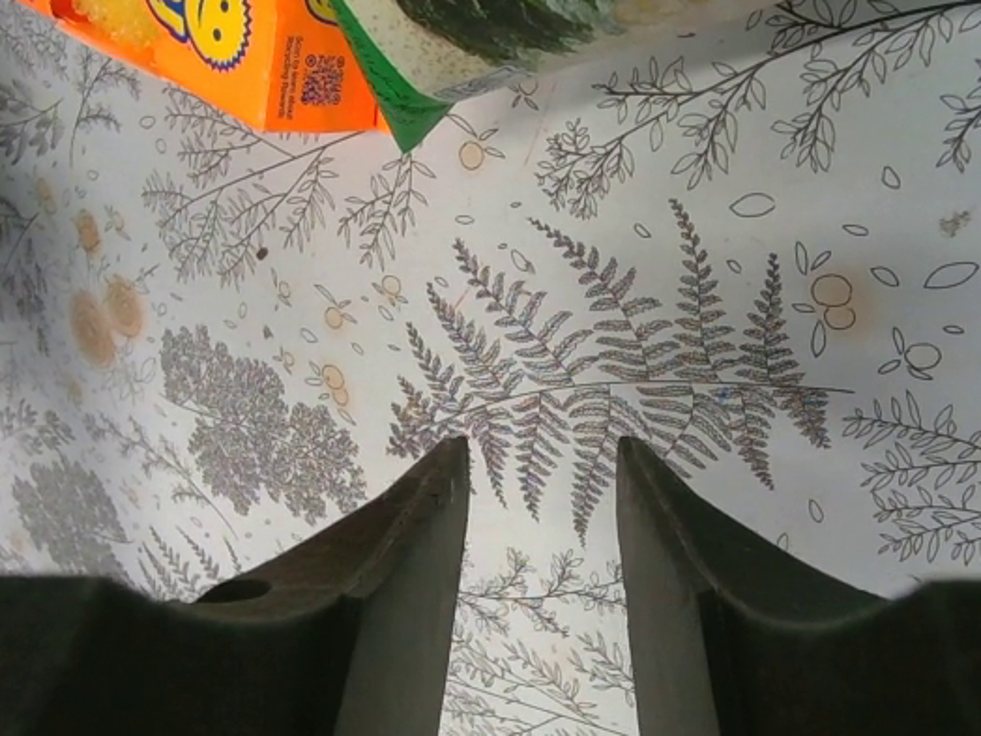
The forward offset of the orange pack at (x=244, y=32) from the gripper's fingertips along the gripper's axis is 0.103 m.
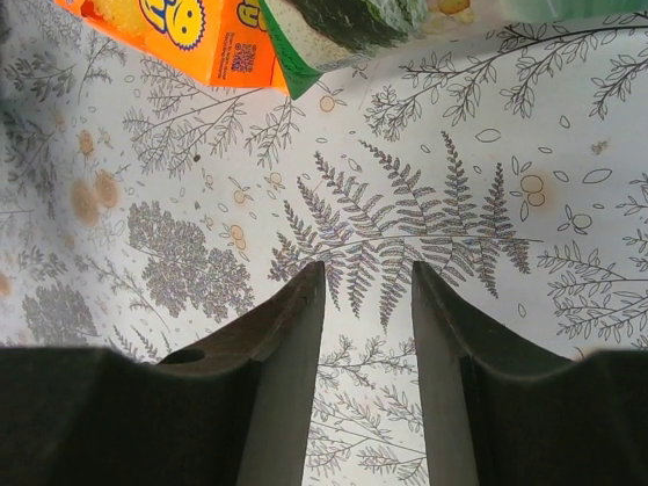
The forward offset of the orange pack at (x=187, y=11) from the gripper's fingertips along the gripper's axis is 0.119 m.
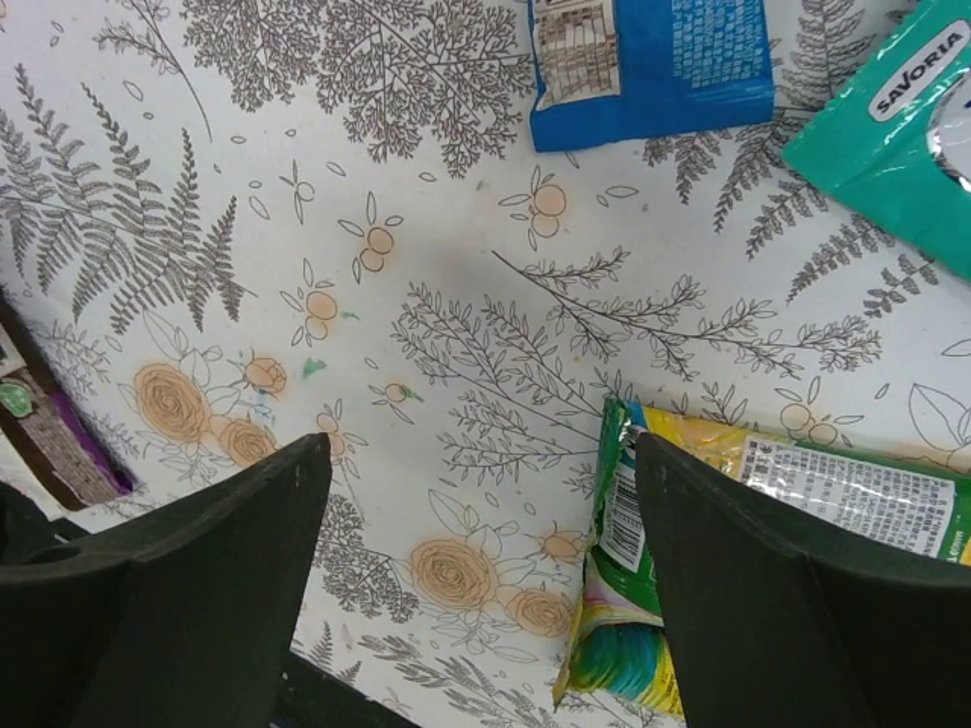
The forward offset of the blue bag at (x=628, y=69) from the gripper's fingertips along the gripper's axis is 0.077 m.
